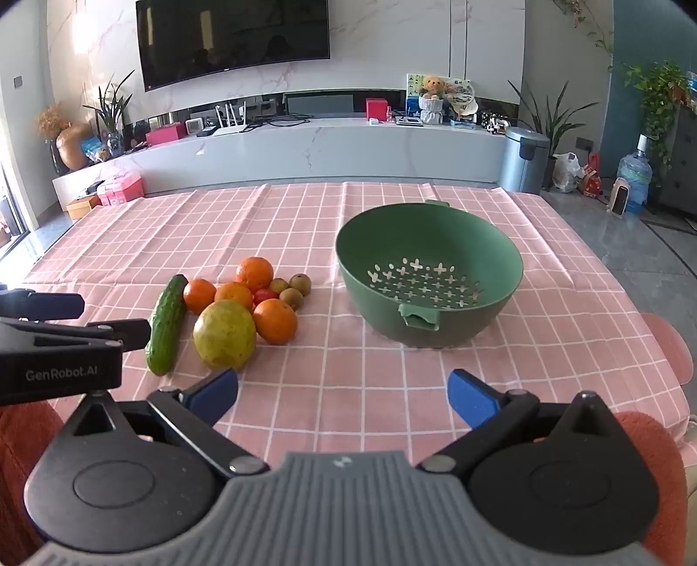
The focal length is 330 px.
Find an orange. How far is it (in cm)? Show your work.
Pixel: (274, 317)
Edge pixels: (268, 299), (283, 344)
Size in pixels = √((283 - 268)² + (344 - 299)²) = 47 px
Actual size ≈ 4.7 cm
Depth = focal length · actual size / size in pixels = 330 · 4.7 / 47 = 33.0 cm
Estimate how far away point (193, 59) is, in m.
1.37
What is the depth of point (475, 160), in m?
1.64
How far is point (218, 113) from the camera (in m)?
1.67
